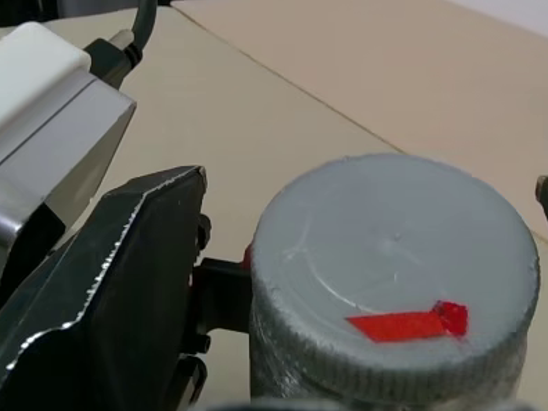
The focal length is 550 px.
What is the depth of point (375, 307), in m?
0.073
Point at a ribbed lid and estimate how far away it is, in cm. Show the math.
Location: (395, 278)
Edge pixels: (252, 260), (530, 322)
Apparent span = sqrt((530 - 252)^2 + (322 - 260)^2) = 285 px
Physical span: about 4.1 cm
Distance from the camera = focal length * physical span / apparent span = 550 * 4.1 / 285 = 7.9 cm
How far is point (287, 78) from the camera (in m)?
0.526
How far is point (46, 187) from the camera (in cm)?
10.1
